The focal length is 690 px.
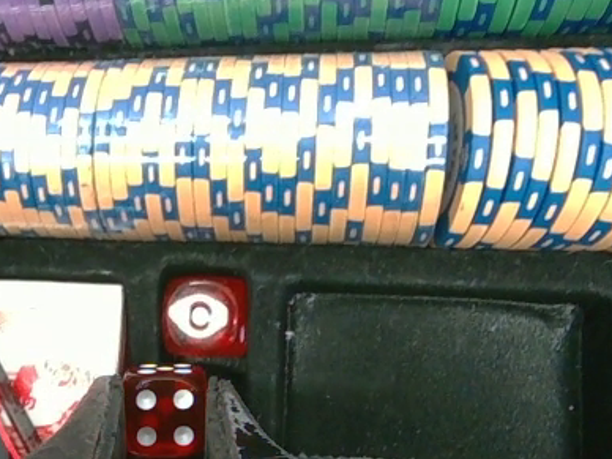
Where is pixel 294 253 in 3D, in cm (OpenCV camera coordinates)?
(-0.3, 0.5, 15.0)

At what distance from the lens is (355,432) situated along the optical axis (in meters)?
0.160

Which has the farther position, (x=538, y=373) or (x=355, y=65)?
(x=538, y=373)

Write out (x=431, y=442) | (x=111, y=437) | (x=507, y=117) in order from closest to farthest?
(x=111, y=437) → (x=507, y=117) → (x=431, y=442)

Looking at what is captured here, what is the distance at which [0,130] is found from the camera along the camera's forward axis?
13.3 cm

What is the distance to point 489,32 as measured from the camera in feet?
0.502

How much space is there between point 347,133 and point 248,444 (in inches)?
2.38

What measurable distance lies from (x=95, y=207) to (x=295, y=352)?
0.193 feet

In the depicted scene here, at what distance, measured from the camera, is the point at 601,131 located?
0.132 metres

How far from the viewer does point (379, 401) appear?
0.161 metres

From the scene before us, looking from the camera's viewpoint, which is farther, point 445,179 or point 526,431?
point 526,431

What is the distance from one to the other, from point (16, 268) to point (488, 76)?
0.107m

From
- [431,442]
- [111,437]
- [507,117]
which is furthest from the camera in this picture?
[431,442]

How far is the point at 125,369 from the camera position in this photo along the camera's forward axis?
15.0 centimetres

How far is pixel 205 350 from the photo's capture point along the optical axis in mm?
148

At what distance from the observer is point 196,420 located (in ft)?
0.456

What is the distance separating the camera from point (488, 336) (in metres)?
0.164

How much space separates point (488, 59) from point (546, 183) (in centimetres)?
2.6

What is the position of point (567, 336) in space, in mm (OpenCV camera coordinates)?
(57, 24, 162)

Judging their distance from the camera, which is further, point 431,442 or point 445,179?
point 431,442

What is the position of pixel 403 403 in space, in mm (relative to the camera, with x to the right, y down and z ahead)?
(22, 40, 161)

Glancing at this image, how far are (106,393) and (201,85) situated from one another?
62 mm

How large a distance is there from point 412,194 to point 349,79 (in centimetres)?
2.5
